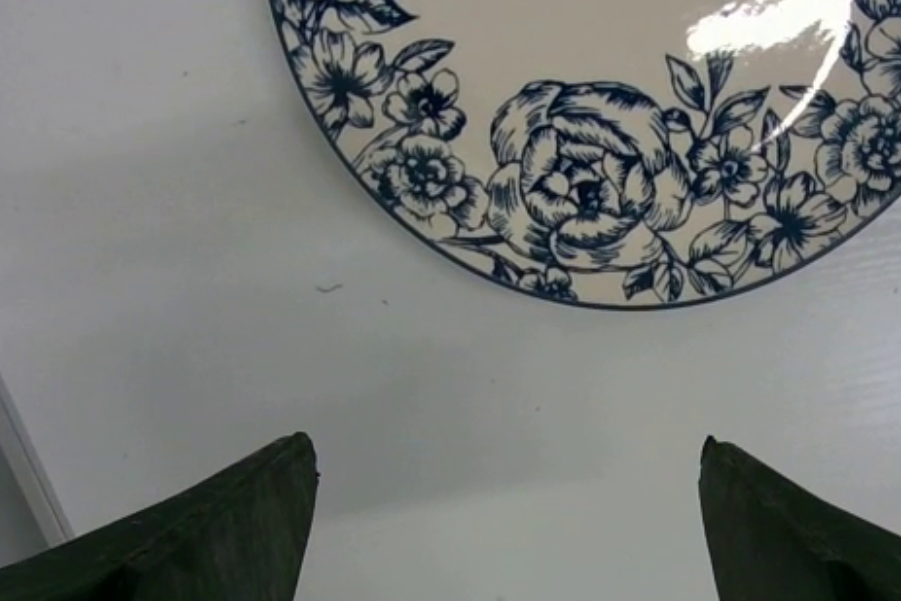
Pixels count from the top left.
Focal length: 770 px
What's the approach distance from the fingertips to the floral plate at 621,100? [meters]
Around 0.14 meters forward.
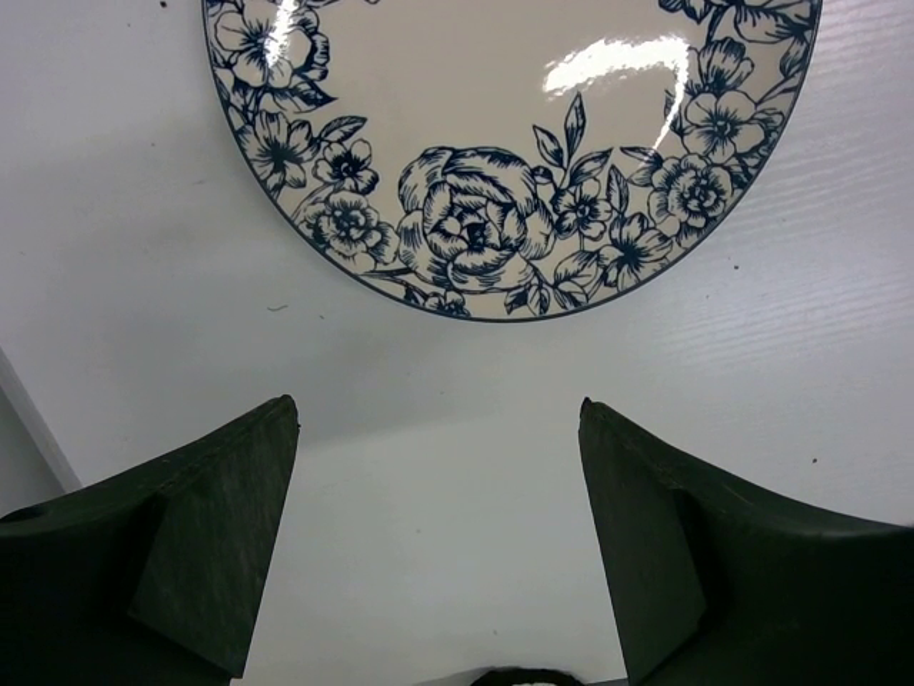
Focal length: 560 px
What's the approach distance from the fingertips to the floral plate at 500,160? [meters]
Around 0.12 meters forward.
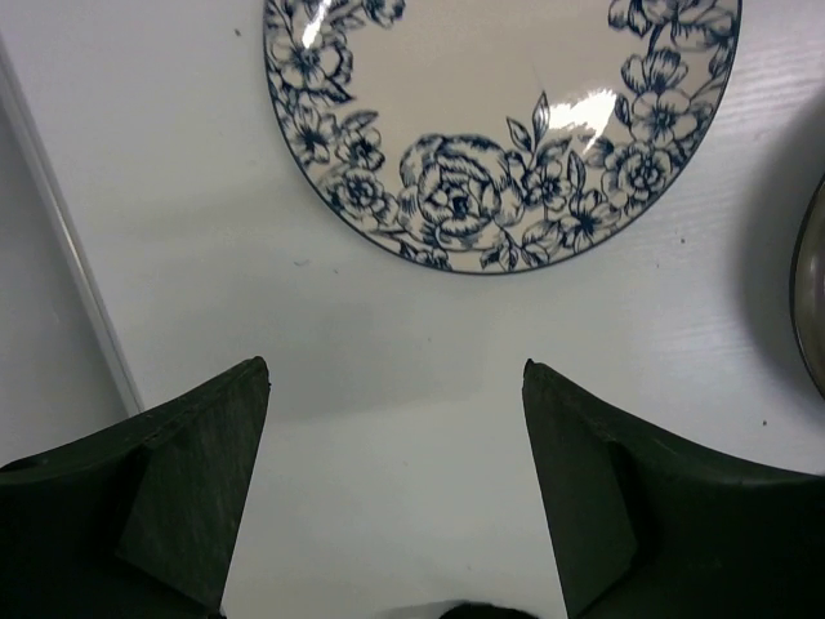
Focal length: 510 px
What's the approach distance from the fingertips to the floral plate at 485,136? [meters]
Around 0.15 meters forward.
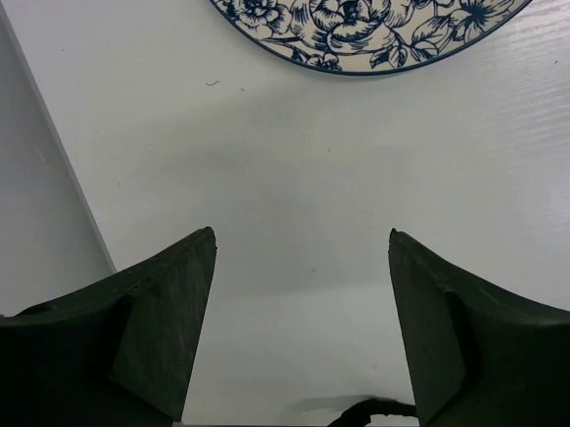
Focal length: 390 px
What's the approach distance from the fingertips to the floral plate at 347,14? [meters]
Around 0.12 meters forward.
